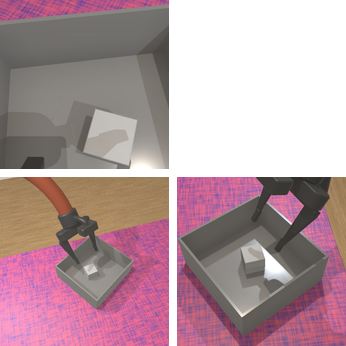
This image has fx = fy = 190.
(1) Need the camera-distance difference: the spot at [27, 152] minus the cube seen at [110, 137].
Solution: 35 mm
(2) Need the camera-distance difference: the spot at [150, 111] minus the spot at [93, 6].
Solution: -67 mm
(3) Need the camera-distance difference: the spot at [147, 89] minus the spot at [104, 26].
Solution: 33 mm
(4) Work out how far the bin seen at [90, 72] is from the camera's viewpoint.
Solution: 217 mm
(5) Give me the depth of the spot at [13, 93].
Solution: 212 mm
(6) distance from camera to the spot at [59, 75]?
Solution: 218 mm
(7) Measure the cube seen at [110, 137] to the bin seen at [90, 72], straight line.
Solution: 89 mm
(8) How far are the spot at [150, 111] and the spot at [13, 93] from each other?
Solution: 150 mm
